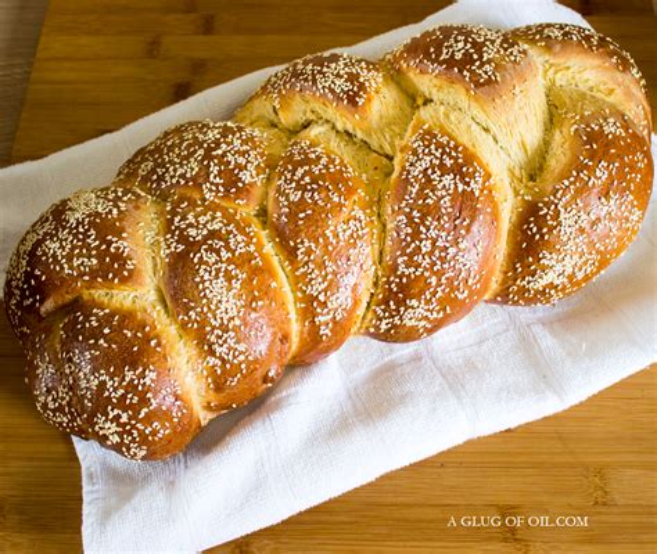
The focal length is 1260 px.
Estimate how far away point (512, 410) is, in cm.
68.7
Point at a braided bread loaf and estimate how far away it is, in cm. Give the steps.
Position in the image: (327, 223)
Edges: (28, 351), (643, 96)
Apparent span = √((643 - 28)² + (351 - 96)²) = 666 px
True span ≈ 35.0 cm
Distance = focal length × true span / apparent span = 1260 × 35.0 / 666 = 66.2 cm
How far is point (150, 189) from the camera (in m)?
0.673
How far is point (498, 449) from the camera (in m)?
0.694
